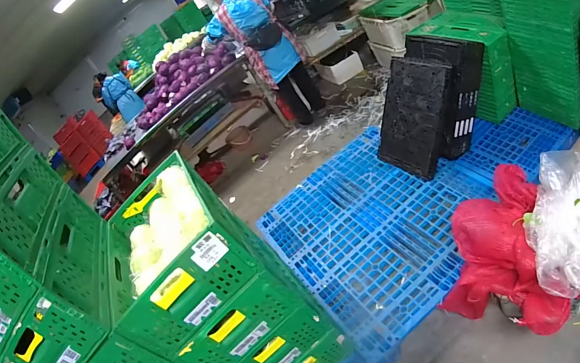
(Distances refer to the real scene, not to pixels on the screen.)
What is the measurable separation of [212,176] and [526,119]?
2777 mm

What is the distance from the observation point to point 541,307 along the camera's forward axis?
30.91 inches

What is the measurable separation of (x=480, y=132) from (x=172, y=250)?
71.61 inches

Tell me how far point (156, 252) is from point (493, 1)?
7.589 ft

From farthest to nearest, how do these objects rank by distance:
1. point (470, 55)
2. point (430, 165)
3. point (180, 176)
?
point (430, 165)
point (470, 55)
point (180, 176)

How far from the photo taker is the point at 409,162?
193.3cm

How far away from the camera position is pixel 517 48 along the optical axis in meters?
1.656

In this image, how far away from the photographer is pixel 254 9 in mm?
2483

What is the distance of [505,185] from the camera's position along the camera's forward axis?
1.143 meters

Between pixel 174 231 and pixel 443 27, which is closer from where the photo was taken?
pixel 174 231

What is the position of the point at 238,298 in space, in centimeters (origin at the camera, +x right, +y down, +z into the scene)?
(-15.1, 31.2, 89.6)

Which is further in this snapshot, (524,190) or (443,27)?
(443,27)

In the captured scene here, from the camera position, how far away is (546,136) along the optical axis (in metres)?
1.667

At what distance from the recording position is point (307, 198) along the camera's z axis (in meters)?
2.146

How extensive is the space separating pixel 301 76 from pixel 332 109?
18.50 inches

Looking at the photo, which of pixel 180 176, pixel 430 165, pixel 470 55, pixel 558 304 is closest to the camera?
pixel 558 304

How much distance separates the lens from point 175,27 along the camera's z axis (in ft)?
27.711

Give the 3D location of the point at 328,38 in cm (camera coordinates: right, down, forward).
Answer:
(33.2, -148.3, 331.6)

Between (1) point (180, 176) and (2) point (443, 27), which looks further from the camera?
(2) point (443, 27)

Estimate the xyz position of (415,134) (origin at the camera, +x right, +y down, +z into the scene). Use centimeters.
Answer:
(68.4, -27.1, 180.3)

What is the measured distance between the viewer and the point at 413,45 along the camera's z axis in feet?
5.812

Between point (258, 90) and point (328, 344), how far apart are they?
241.5cm

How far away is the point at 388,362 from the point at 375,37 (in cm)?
286.4
